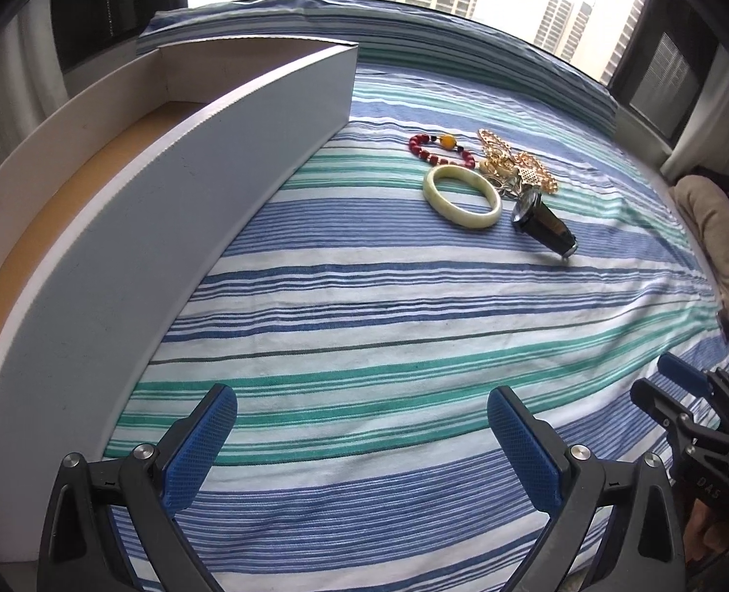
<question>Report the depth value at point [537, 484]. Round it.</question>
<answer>6 cm</answer>
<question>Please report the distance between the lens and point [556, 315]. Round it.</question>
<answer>21 cm</answer>
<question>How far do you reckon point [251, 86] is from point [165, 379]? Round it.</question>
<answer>19 cm</answer>
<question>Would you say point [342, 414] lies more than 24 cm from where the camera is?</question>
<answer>Nope</answer>
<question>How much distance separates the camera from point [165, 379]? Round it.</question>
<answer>15 cm</answer>
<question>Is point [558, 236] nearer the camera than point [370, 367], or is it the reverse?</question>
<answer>Point [370, 367]</answer>
